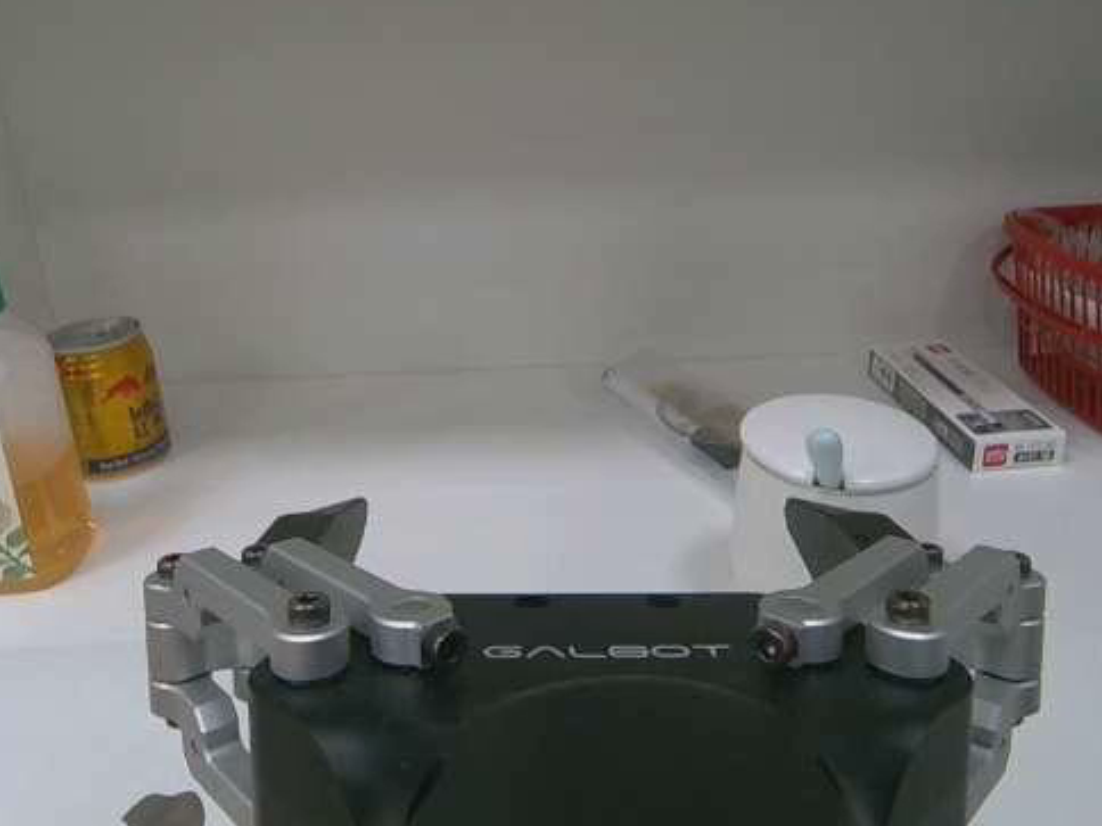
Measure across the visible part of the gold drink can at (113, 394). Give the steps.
Real size ≈ 9.6 cm
Endpoints: (95, 322), (131, 465)
Size in the image = sqrt((131 - 95)^2 + (465 - 322)^2) = 147 px
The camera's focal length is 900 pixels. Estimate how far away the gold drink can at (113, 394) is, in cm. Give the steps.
Distance from the camera = focal length * real size / size in the image = 900 * 9.6 / 147 = 58.8 cm
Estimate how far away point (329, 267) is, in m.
0.687
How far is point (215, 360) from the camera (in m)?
0.714
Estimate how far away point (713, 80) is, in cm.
63.9
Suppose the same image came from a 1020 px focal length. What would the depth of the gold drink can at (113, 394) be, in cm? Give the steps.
Distance from the camera = focal length * real size / size in the image = 1020 * 9.6 / 147 = 66.6 cm
